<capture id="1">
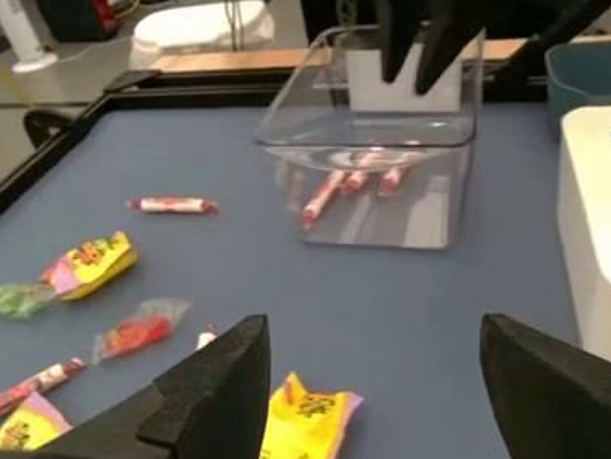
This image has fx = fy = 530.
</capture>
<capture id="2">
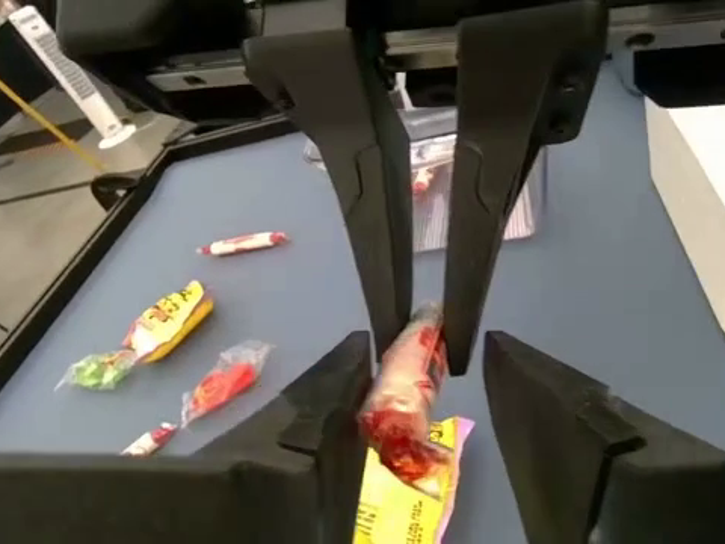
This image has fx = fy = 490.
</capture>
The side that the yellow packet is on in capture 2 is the left.
